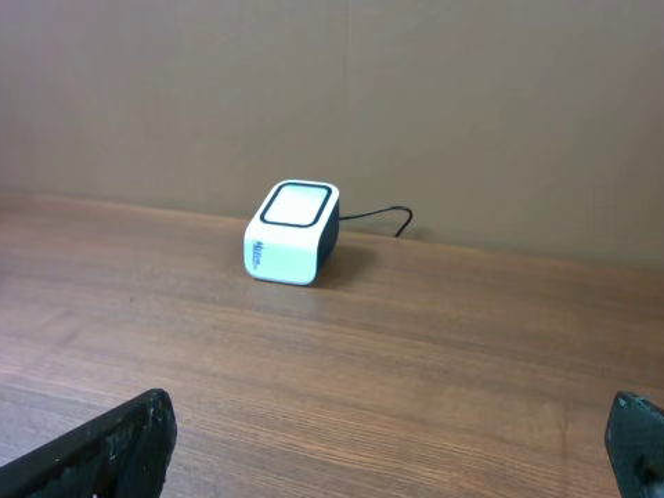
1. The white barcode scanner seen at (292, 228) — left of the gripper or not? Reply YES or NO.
YES
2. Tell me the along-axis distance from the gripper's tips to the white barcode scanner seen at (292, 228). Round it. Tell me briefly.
Roughly 40 centimeters.
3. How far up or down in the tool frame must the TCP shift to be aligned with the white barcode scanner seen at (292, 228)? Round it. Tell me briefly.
It's 12 centimeters down.
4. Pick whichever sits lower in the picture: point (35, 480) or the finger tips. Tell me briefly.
In the picture, point (35, 480) appears lower than the finger tips.
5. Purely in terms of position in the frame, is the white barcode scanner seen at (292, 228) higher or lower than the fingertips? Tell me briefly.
The white barcode scanner seen at (292, 228) is higher in the frame.
